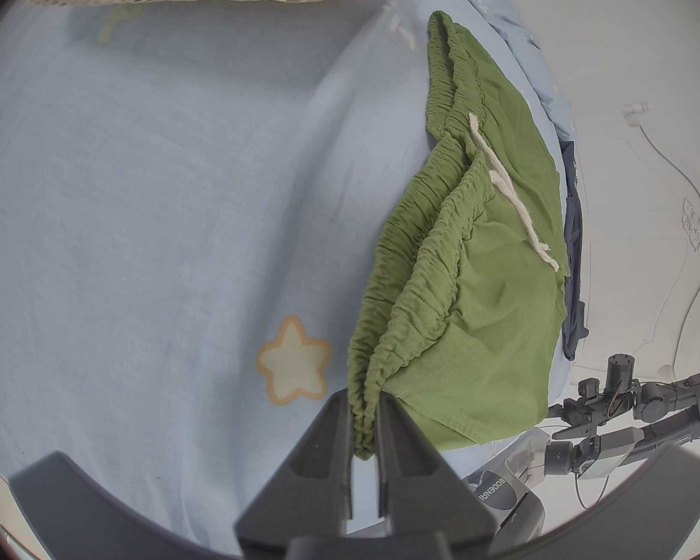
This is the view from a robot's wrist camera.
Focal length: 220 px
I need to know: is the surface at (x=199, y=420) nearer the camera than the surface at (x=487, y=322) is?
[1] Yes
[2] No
[1] Yes

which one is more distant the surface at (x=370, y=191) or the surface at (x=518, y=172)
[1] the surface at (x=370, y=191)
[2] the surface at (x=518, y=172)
[2] the surface at (x=518, y=172)

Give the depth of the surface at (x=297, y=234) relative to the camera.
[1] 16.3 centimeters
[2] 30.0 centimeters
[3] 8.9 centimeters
[3] 8.9 centimeters

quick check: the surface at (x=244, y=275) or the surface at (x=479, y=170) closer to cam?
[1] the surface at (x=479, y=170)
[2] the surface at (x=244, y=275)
[2] the surface at (x=244, y=275)

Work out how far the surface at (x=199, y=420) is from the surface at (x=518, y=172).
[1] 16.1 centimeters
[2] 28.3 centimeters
[2] 28.3 centimeters

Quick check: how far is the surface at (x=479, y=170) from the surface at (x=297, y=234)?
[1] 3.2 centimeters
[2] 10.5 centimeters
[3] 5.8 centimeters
[2] 10.5 centimeters

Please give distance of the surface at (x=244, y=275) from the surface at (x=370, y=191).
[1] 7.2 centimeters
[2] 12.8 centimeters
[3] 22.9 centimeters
[1] 7.2 centimeters

